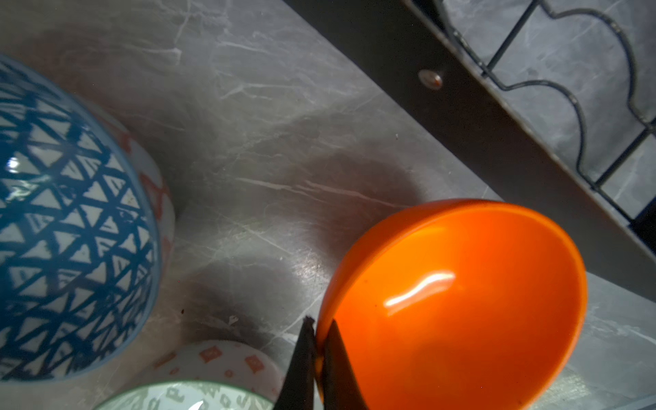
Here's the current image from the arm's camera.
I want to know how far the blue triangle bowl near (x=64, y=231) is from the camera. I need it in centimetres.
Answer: 12.3 centimetres.
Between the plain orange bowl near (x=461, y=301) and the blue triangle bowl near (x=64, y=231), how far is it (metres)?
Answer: 0.219 metres.
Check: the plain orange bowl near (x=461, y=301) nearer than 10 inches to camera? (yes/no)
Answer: Yes.
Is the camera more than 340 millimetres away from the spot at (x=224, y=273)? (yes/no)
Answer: No.
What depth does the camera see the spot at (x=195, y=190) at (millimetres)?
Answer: 135 millimetres.
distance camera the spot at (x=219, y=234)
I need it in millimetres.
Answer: 142 millimetres.
